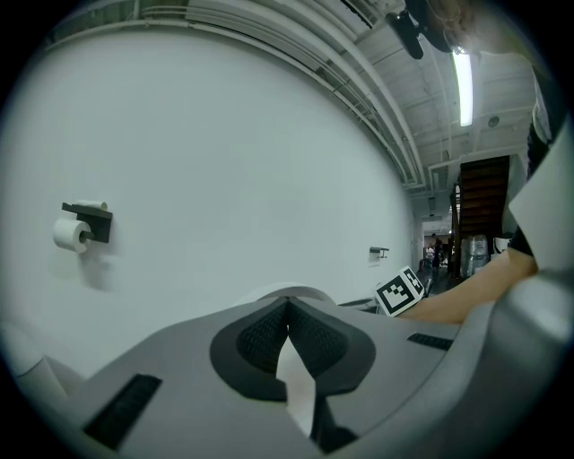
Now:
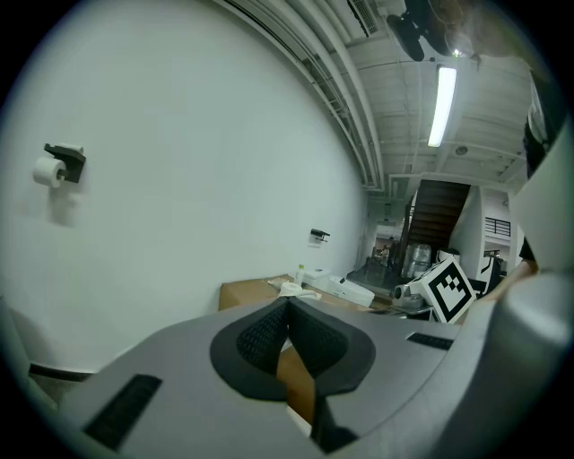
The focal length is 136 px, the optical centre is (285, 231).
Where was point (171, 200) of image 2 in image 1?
[225, 249]
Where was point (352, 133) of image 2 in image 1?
[382, 132]
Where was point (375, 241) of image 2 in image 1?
[424, 241]
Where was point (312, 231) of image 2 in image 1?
[371, 250]
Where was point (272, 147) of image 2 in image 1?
[318, 167]
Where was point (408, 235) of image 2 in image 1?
[459, 227]
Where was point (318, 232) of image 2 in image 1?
[377, 249]
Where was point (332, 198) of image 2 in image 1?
[381, 207]
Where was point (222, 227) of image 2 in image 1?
[285, 268]
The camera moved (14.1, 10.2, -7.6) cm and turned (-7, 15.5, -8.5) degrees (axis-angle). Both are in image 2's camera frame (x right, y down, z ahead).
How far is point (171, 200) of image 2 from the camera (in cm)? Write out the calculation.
Match in image 1: (225, 249)
Lens distortion: too large to triangulate
Depth by eye ≈ 46.3 cm
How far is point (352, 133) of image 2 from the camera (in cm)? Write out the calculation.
Match in image 1: (382, 132)
Lens distortion: too large to triangulate
Depth by eye ≈ 159.5 cm
